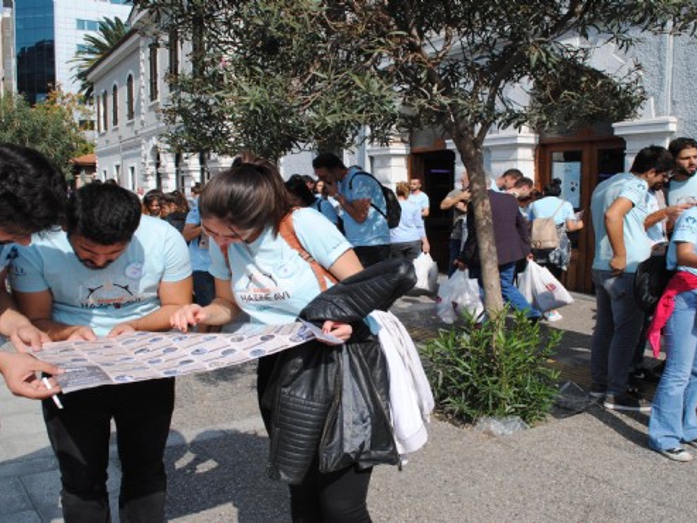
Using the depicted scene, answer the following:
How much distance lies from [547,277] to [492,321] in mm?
3138

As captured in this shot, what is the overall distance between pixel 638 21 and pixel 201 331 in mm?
2990

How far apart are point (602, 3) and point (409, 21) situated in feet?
3.76

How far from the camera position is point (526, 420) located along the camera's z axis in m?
4.58

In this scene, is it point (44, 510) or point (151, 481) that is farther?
point (44, 510)

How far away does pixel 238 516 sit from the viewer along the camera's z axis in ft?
11.4

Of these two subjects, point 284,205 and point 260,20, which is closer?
point 284,205

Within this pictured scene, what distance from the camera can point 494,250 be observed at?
16.0ft

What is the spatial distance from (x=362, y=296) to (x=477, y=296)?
16.8 ft

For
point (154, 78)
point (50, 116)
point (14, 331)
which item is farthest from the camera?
point (50, 116)

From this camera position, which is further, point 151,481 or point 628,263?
point 628,263

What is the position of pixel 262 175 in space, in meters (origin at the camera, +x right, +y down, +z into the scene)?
(-0.29, -0.29, 2.42)

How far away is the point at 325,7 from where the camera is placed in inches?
147

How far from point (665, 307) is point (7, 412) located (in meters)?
4.58

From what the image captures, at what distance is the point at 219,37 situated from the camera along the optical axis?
4.28 meters

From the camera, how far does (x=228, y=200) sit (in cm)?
235

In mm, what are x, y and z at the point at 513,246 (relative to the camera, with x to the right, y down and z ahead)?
(1673, -150, 7075)

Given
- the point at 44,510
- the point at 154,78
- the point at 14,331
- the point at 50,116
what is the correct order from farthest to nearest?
the point at 50,116 > the point at 154,78 > the point at 44,510 > the point at 14,331

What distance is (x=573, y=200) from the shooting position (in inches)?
388

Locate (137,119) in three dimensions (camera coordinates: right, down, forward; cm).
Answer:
(-936, -632, 3176)

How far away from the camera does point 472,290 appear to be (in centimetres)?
725

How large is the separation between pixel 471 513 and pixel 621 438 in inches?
56.6

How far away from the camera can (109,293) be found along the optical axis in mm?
2650
